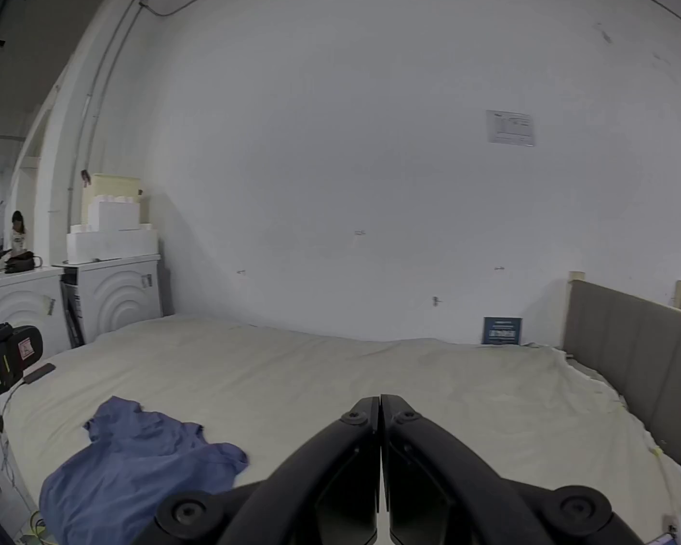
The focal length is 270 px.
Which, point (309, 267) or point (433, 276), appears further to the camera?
point (309, 267)

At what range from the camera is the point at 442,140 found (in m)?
1.04

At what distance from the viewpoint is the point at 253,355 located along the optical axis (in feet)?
3.16

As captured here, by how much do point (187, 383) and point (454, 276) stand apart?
42.30 inches

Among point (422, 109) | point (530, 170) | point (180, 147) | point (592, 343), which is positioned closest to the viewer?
point (592, 343)

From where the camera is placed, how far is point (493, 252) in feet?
3.36

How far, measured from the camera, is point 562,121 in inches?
33.15

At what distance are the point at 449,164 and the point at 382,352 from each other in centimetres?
82.8

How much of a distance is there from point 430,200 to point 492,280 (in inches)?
17.12

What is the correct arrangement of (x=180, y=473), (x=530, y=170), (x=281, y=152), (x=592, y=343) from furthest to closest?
(x=281, y=152) > (x=530, y=170) > (x=592, y=343) > (x=180, y=473)

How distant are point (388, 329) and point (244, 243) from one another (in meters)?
0.85

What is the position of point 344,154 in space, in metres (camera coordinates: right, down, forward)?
(0.007, -0.534, 1.178)

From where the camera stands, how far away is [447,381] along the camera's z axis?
73.5 cm

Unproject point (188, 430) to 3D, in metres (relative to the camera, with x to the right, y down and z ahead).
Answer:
(-0.367, 0.353, 0.509)

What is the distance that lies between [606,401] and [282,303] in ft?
4.44

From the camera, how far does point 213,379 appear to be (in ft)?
2.50

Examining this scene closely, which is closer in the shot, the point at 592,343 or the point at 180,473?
the point at 180,473

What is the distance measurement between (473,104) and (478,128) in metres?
0.12

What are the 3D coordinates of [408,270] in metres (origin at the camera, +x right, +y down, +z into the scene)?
(0.290, -0.011, 1.145)

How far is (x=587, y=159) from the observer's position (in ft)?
2.70

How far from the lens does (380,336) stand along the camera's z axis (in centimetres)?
121.0

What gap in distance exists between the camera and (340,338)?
1.19 m
